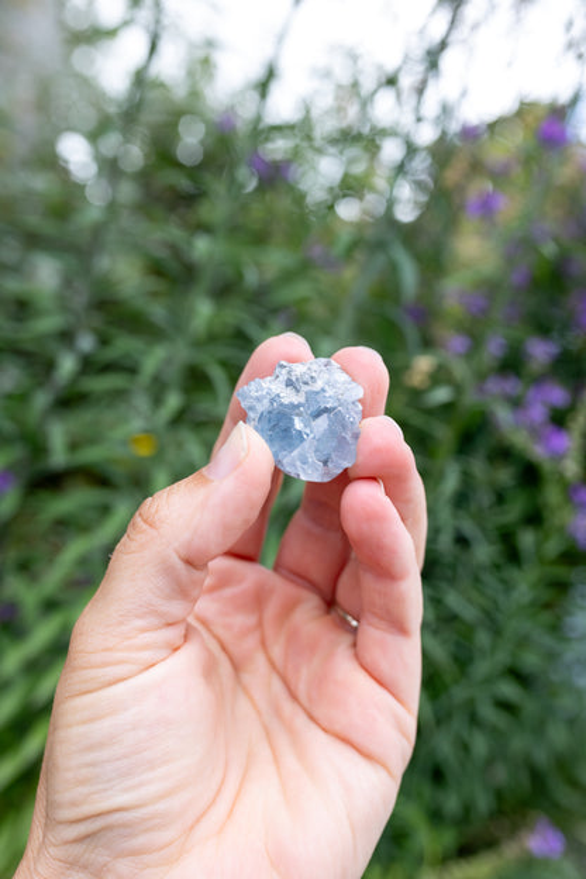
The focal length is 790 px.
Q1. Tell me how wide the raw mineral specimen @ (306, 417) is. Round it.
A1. About 3 cm

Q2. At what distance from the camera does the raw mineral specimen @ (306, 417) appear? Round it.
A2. About 19 cm

